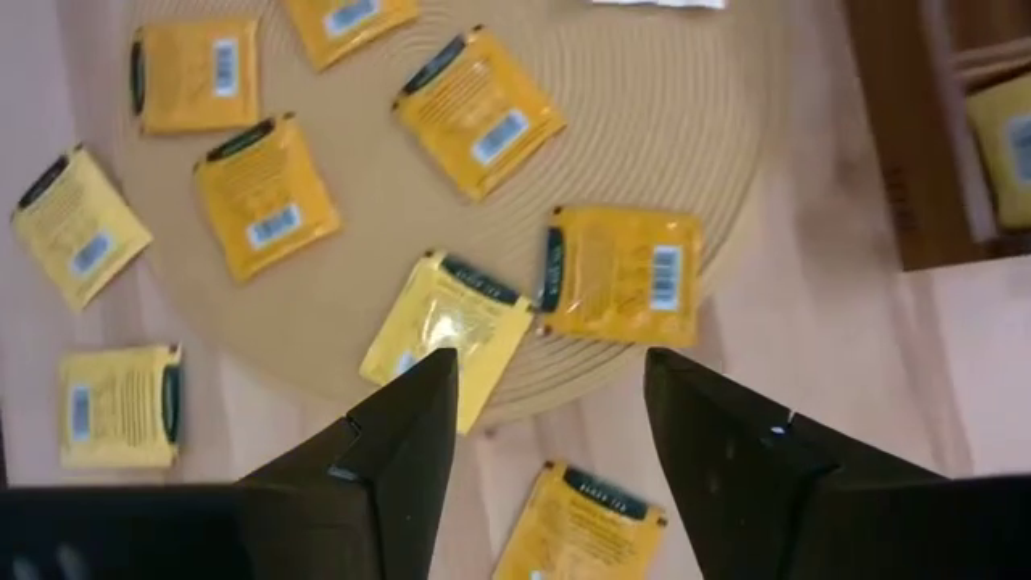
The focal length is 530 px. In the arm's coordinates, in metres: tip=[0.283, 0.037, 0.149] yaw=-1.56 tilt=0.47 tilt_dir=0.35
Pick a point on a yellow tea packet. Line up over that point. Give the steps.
Yellow tea packet: pixel (81, 231)
Where the gripper would land: (586, 351)
Error right in the image ~ -0.289 m
Error up in the image ~ 0.067 m
Image right, in the arm's axes = (cos(yaw), sin(yaw)) = (cos(-1.56), sin(-1.56)) = (0.011, -1.000)
Image up, in the arm's axes = (-sin(yaw), cos(yaw)) = (1.000, 0.011)
Move = error right * image right + error up * image up = -0.289 * (0.011, -1.000) + 0.067 * (1.000, 0.011) = (0.064, 0.290) m
Target = tip + move = (0.283, 0.037) + (0.064, 0.290) = (0.347, 0.327) m
Distance to move = sqrt(0.064**2 + 0.290**2) = 0.297 m
Already lined up (within 0.02 m)? 0.297 >= 0.02, so no
